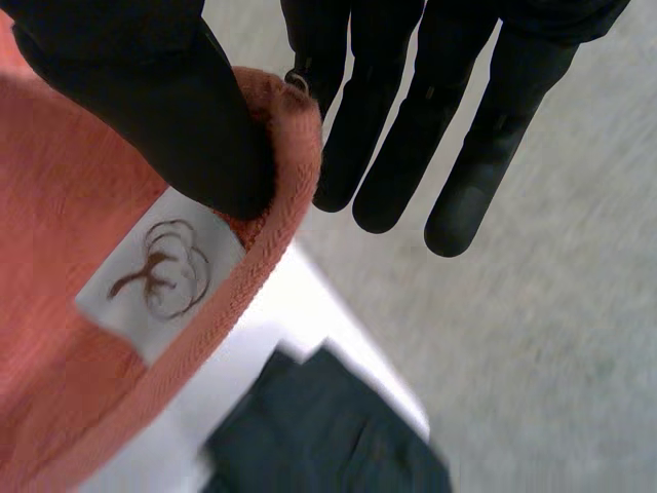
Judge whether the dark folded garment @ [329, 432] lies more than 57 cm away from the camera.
No.
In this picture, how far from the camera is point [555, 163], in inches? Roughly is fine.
Around 22 in.
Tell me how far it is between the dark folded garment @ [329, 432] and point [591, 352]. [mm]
The distance is about 457 mm.
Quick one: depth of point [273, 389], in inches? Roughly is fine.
I'd estimate 14 in.
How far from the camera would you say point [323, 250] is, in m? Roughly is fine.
Depth: 0.71 m.
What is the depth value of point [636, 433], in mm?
589 mm, roughly.
